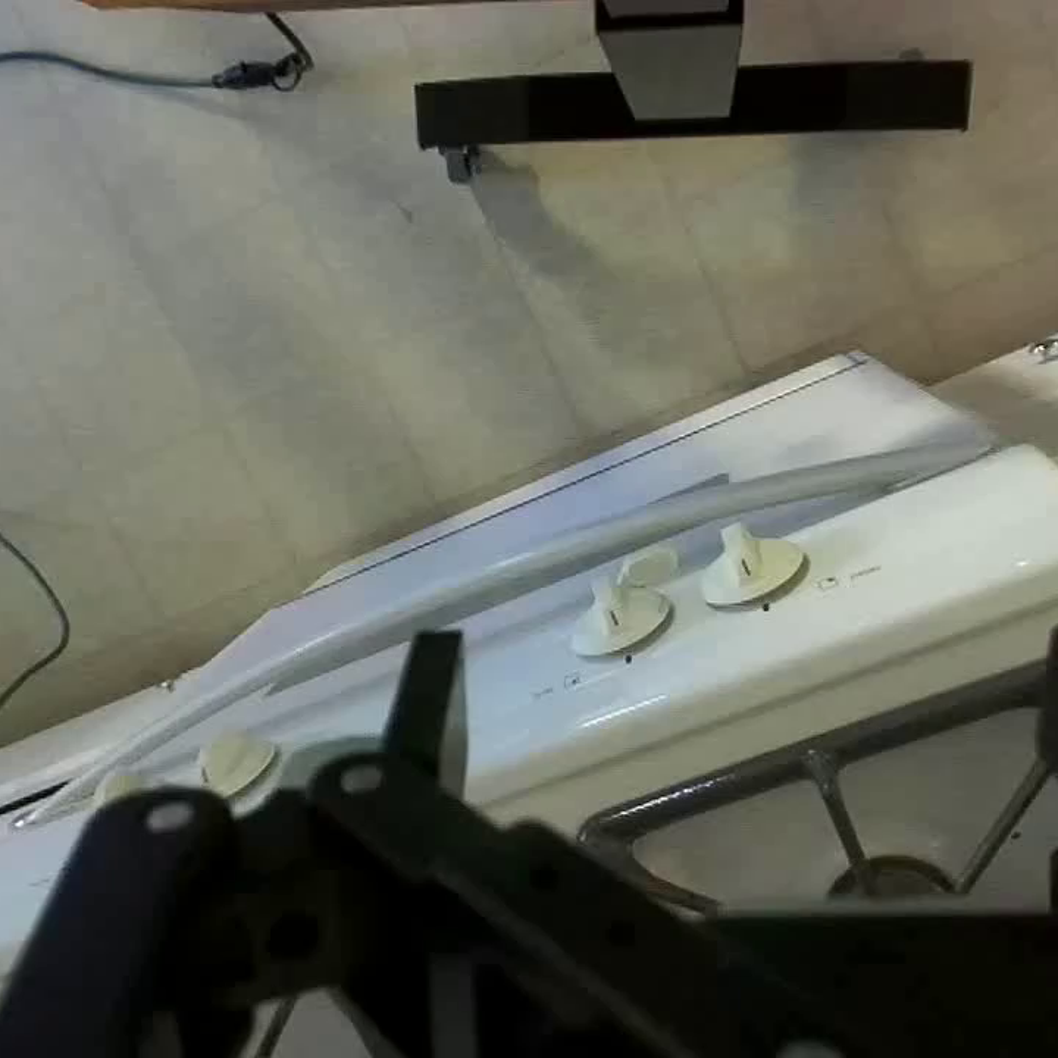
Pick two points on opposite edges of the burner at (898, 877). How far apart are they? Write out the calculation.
Actual size ≈ 5.4 cm
Opposite edges: (839, 877), (948, 877)
Size in pixels = 948 - 839 = 109 px
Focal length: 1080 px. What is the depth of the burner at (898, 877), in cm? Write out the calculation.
Distance from the camera = focal length × actual size / size in pixels = 1080 × 5.4 / 109 = 53.5 cm
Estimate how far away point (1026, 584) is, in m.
0.475
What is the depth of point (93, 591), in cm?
161.6
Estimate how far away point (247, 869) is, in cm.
10.9
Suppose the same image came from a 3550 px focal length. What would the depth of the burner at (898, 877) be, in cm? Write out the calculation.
Distance from the camera = focal length × actual size / size in pixels = 3550 × 5.4 / 109 = 175.9 cm
